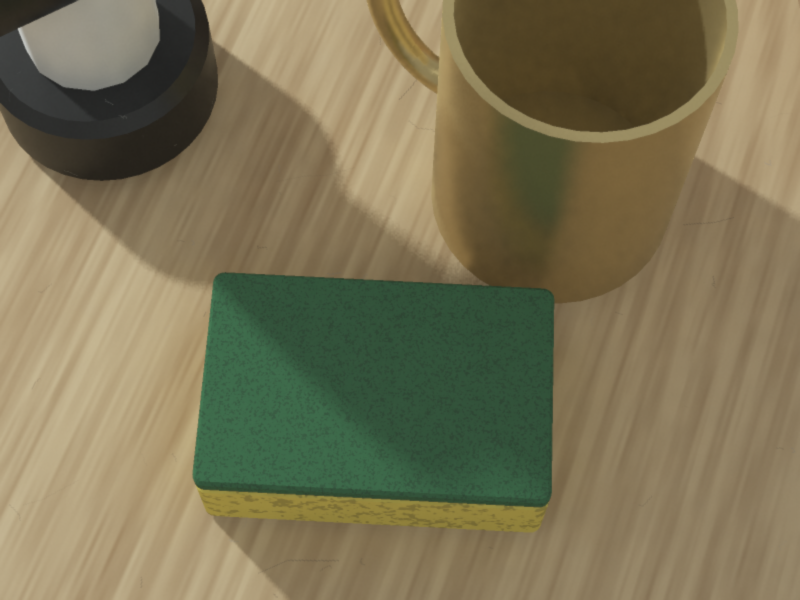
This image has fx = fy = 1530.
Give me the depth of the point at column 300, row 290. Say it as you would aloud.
forty-four centimetres

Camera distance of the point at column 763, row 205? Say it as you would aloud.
forty-nine centimetres

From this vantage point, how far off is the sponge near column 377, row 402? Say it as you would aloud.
forty-three centimetres

